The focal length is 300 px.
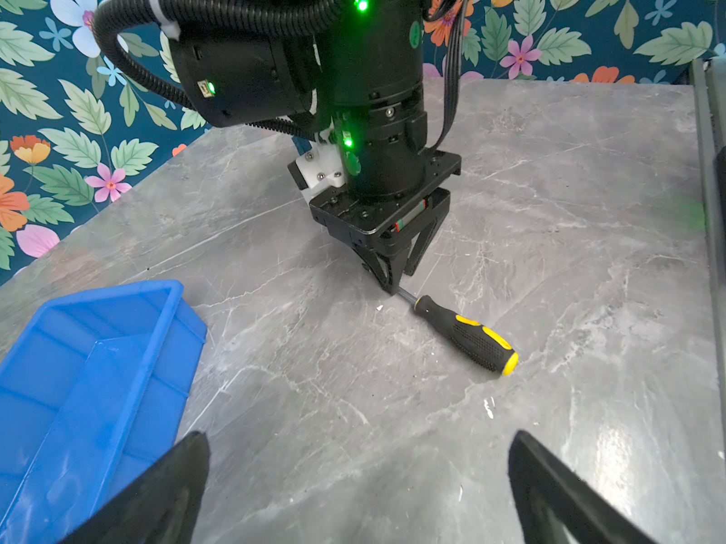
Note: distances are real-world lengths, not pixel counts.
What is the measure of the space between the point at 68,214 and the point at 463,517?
2.057ft

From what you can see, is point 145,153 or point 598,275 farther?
point 145,153

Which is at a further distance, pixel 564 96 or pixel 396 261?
pixel 564 96

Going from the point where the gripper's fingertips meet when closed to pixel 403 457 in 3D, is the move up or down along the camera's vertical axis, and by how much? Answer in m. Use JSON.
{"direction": "down", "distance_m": 0.066}

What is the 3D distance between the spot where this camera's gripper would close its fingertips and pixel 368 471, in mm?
132

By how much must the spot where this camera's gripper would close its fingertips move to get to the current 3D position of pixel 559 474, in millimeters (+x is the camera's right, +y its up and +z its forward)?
(48, 7, -22)

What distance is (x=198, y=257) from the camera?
0.363 m

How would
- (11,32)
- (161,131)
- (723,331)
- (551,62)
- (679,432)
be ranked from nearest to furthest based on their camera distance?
(679,432) → (723,331) → (11,32) → (551,62) → (161,131)

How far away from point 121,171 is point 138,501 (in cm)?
60.2

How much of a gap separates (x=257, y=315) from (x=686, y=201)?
1.393 ft

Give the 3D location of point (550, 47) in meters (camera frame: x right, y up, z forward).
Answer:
(0.301, 0.339, 0.494)

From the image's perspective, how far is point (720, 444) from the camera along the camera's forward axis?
0.180 m

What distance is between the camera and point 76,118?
447 mm

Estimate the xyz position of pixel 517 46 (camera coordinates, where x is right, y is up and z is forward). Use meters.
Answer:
(0.258, 0.354, 0.513)

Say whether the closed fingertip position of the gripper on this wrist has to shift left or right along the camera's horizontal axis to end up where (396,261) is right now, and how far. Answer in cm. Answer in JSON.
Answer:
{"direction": "right", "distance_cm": 2.6}

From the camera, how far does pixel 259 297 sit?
311 millimetres

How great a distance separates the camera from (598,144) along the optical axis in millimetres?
362

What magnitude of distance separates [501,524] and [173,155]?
0.681m

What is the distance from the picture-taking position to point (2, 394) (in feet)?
0.750

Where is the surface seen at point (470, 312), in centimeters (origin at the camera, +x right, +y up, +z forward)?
(9.1, -3.3, 26.1)

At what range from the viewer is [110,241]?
415mm

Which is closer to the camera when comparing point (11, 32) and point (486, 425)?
point (486, 425)

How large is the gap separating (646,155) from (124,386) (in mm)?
573

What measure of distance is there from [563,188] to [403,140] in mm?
241

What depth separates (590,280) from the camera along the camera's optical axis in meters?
0.259

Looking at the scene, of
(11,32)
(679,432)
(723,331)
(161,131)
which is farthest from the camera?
(161,131)

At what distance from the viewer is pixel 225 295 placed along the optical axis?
32.0cm
